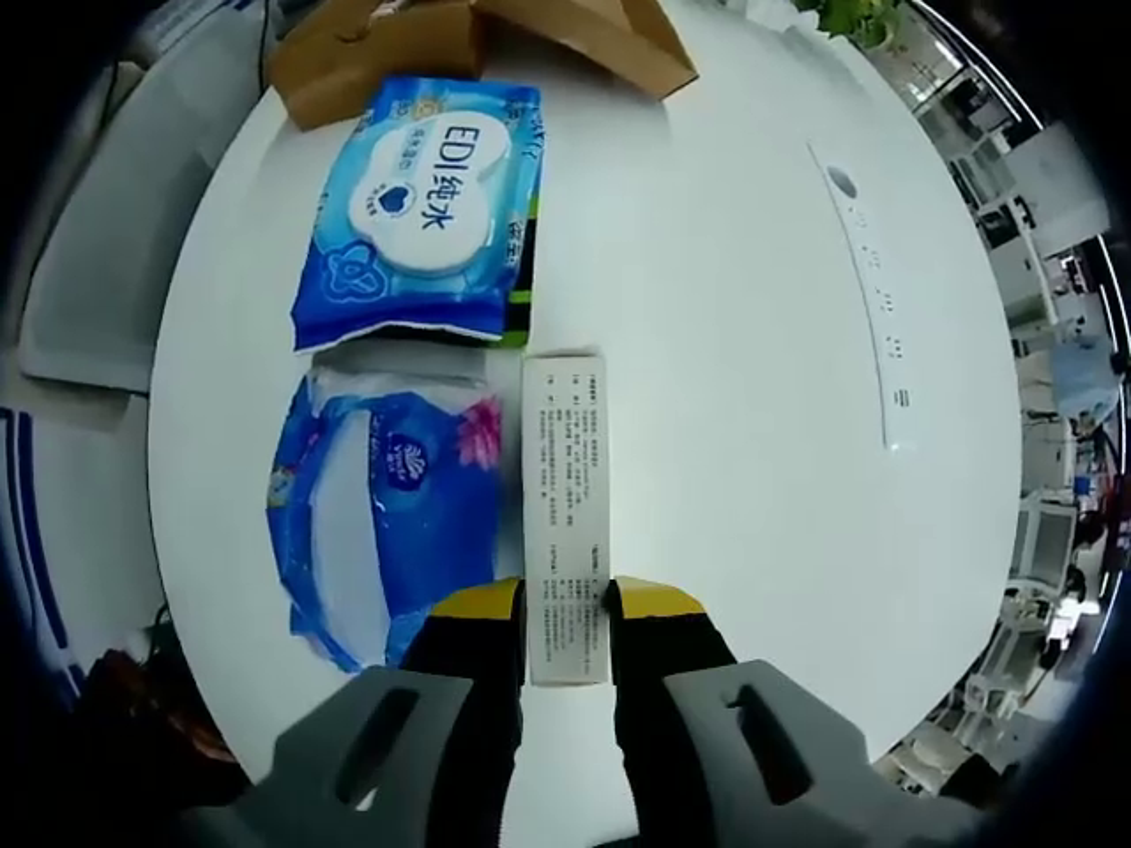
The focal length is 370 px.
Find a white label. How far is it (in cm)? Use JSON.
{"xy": [562, 387], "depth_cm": 12.4}
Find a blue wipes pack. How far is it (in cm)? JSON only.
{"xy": [430, 186], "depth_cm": 14.5}
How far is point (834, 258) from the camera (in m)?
0.216
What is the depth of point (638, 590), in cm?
9.7
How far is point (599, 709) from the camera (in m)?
0.170
